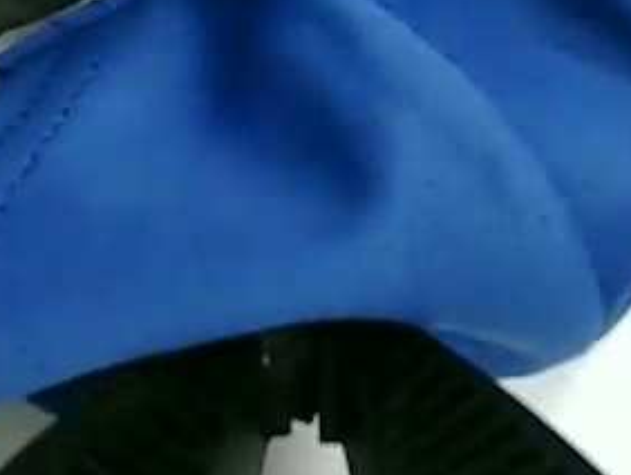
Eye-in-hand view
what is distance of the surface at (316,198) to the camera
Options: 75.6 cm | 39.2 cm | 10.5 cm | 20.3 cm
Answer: 10.5 cm
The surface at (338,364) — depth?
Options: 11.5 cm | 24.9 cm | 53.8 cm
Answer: 11.5 cm
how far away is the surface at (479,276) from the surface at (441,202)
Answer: 1.0 cm
